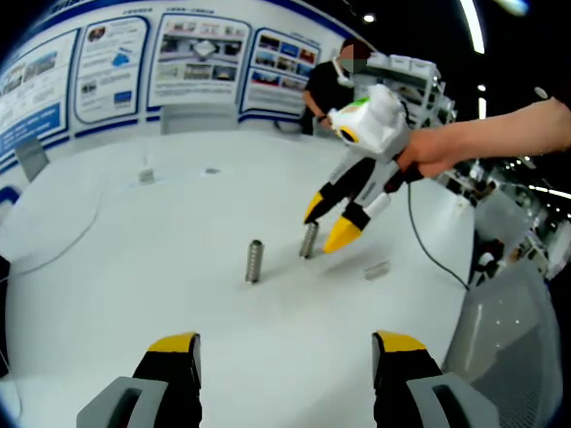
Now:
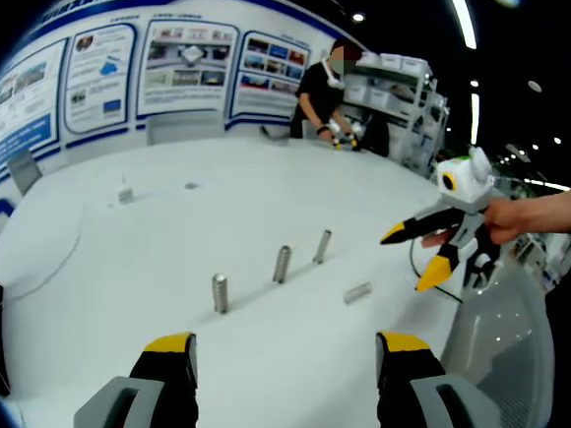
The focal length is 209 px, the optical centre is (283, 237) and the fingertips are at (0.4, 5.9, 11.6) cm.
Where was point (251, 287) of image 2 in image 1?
[279, 260]
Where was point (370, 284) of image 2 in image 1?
[388, 264]
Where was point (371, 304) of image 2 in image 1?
[389, 284]
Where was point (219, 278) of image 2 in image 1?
[257, 243]
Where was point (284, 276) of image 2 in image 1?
[310, 252]
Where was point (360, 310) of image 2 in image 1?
[379, 289]
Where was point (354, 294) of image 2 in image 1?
[374, 272]
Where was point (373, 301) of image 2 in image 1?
[391, 281]
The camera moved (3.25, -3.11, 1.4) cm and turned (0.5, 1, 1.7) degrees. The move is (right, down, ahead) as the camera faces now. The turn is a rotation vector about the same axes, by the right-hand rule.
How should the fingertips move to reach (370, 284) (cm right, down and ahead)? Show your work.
Same point in image 1: (388, 264)
Lens distortion: too large to triangulate
Estimated depth ≈ 28.6 cm
Right of the camera ≈ 13.0 cm
Down from the camera ≈ 7.0 cm
Offset = (right, down, depth) − fingertips = (13.0, 7.0, 28.6) − (0.4, 5.9, 11.6) = (12.6, 1.1, 17.0) cm
Is that point where the fingertips would close? no
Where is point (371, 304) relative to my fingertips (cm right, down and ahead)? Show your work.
Same point in image 1: (389, 284)
Lens distortion: too large to triangulate
Estimated depth ≈ 27.2 cm
Right of the camera ≈ 12.8 cm
Down from the camera ≈ 9.6 cm
Offset = (right, down, depth) − fingertips = (12.8, 9.6, 27.2) − (0.4, 5.9, 11.6) = (12.4, 3.7, 15.6) cm
Is that point where the fingertips would close? no
